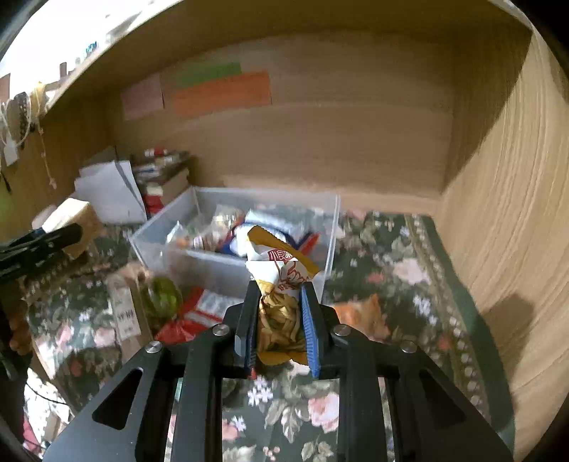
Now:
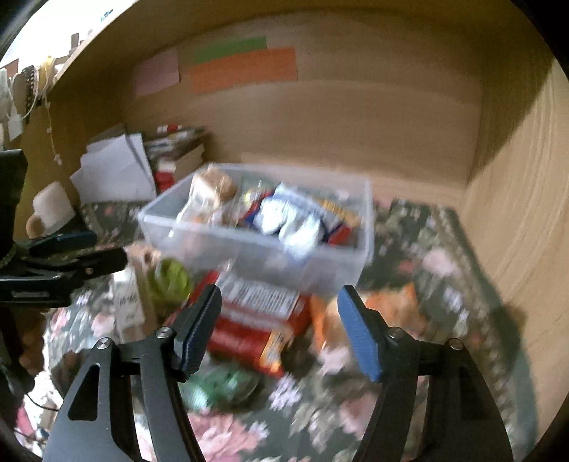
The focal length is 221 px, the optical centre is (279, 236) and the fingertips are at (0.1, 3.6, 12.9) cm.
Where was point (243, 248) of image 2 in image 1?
[222, 269]
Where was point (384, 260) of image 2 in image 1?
[355, 272]
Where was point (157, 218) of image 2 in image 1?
[148, 241]
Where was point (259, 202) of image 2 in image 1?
[233, 229]
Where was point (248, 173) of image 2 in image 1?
[228, 196]
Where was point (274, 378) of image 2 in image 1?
[250, 380]
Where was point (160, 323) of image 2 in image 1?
[154, 335]
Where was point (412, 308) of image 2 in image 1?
[377, 316]
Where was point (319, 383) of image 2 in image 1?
[289, 383]
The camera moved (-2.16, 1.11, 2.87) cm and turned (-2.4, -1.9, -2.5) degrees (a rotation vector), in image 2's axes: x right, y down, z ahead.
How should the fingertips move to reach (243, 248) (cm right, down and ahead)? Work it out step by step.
In image 1: (222, 269)
Lens distortion: too large to triangulate
Depth by eye ≈ 19.7 cm
Right of the camera = (x − centre x) × depth ÷ focal length = (243 − 279) × 19.7 ÷ 221 = -3.2 cm
Down from the camera = (y − centre y) × depth ÷ focal length = (248 − 236) × 19.7 ÷ 221 = 1.1 cm
From the fingertips = (right, down, depth) − fingertips = (-3.2, 1.1, 19.7) − (0.1, 3.6, 12.9) = (-3.3, -2.5, 6.8) cm
Between the fingers? no
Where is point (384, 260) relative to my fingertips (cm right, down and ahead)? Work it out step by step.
In image 1: (355, 272)
Lens distortion: too large to triangulate
Depth by eye ≈ 25.2 cm
Right of the camera ≈ 13.0 cm
Down from the camera ≈ 3.0 cm
From the fingertips = (right, down, depth) − fingertips = (13.0, 3.0, 25.2) − (0.1, 3.6, 12.9) = (12.9, -0.6, 12.3) cm
Between the fingers? no
